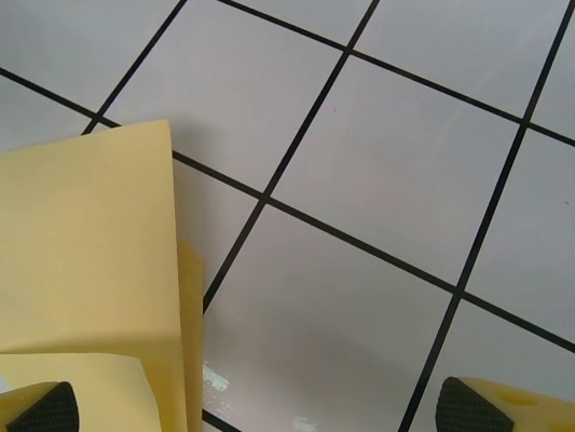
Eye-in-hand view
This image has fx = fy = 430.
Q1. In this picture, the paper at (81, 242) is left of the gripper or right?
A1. left

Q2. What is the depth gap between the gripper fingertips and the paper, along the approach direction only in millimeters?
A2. 107

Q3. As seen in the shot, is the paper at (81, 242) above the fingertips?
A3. yes

